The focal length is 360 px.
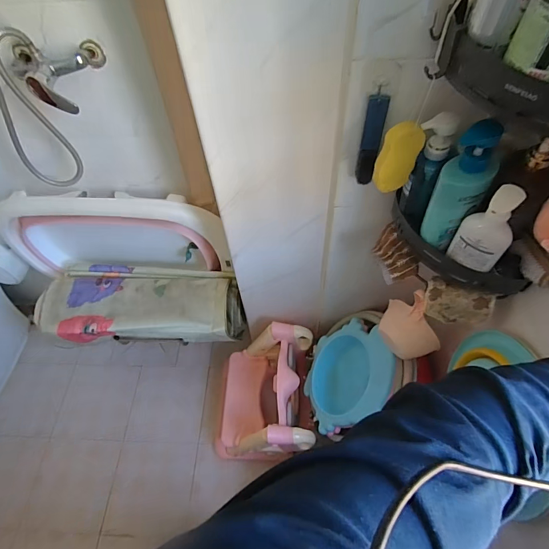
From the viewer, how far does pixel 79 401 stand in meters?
1.505

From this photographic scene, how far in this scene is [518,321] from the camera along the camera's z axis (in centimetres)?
66.2

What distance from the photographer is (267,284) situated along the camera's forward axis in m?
1.083

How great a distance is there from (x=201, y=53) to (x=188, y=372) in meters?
1.296

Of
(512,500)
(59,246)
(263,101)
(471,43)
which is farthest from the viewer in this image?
(59,246)

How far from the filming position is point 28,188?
1104 millimetres

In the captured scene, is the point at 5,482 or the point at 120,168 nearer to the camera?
the point at 120,168

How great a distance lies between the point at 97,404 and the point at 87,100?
118.8 centimetres

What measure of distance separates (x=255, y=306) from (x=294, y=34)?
79.8 cm

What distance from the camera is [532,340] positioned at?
643 mm

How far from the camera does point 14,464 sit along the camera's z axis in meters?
1.447

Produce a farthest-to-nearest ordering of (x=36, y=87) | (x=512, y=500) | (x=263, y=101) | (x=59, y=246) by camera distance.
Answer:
(x=59, y=246)
(x=36, y=87)
(x=263, y=101)
(x=512, y=500)

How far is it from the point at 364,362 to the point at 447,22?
0.794 meters

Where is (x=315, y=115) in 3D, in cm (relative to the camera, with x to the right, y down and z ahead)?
(7.0, -27.3, 61.6)

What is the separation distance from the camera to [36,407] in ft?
4.935

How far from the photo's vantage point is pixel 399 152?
543 millimetres

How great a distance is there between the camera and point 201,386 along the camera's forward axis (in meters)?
1.530

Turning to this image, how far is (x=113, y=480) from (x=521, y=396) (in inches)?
60.45

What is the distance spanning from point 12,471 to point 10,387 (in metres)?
0.332

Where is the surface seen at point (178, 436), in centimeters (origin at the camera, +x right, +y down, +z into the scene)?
(-38.9, 65.7, 145.0)

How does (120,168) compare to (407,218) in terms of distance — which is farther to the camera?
(120,168)

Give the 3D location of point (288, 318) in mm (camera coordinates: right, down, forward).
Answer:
(47, 147, 1195)

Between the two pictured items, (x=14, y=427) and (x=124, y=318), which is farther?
(x=14, y=427)
